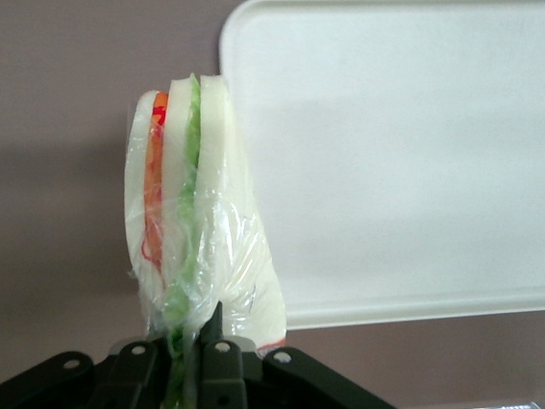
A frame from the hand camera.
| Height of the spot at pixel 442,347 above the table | 0.0 centimeters |
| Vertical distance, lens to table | 29.5 centimeters |
